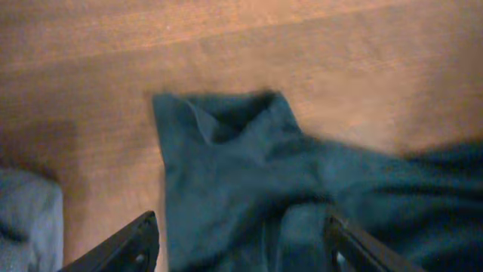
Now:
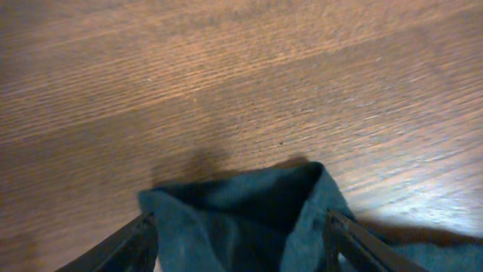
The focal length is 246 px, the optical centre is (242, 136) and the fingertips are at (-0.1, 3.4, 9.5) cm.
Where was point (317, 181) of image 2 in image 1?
[276, 104]
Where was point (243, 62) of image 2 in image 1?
[233, 22]
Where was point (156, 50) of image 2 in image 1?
[174, 9]
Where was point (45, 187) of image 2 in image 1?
[87, 90]
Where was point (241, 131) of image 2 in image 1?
[227, 68]
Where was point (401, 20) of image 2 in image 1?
[346, 6]
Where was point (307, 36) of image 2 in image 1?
[279, 10]
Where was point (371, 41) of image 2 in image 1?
[324, 18]
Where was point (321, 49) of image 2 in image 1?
[288, 19]
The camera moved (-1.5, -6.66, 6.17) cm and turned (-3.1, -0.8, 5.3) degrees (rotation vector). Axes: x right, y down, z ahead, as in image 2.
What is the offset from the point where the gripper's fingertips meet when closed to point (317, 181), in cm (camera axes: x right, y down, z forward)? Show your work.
In image 1: (276, 104)
Lens distortion: small
With the camera's turn undone = (276, 104) rotated by (3.1, 0.8, -5.3) degrees = (276, 87)
Disparity in y = 87 - 181 = -94 px
Pixels from centre = 87 - 136 = -49 px
Depth = (focal length · move down - pixels from centre · move ahead) / disparity = (246 · (-6.66) - (-49) · 6.17) / (-94) = (-1638.36 - (-302.33)) / (-94) = -1336.03 / (-94) = 14.2 cm
Right of the camera = (x - centre x) · depth / focal length = (317 - 242) · 14.2 / 246 = 4.3 cm
Down from the camera = (y - centre y) · depth / focal length = (181 - 136) · 14.2 / 246 = 2.6 cm
From the fingertips = (right, down, depth) - fingertips = (4.3, 2.6, 14.2) - (-0.1, 3.4, 9.5) = (4.4, -0.8, 4.7) cm
Between the fingers? no
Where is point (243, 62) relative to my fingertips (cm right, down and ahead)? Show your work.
In image 1: (233, 22)
Lens distortion: small
With the camera's turn undone = (233, 22) rotated by (3.1, 0.8, -5.3) degrees = (225, 7)
Disparity in y = 7 - 62 = -55 px
Pixels from centre = 7 - 136 = -129 px
Depth = (focal length · move down - pixels from centre · move ahead) / disparity = (246 · (-6.66) - (-129) · 6.17) / (-55) = (-1638.36 - (-795.93)) / (-55) = -842.43 / (-55) = 15.3 cm
Right of the camera = (x - centre x) · depth / focal length = (243 - 242) · 15.3 / 246 = 0.1 cm
Down from the camera = (y - centre y) · depth / focal length = (62 - 136) · 15.3 / 246 = -4.6 cm
From the fingertips = (right, down, depth) - fingertips = (0.1, -4.6, 15.3) - (-0.1, 3.4, 9.5) = (0.2, -8.0, 5.8) cm
Between the fingers? no
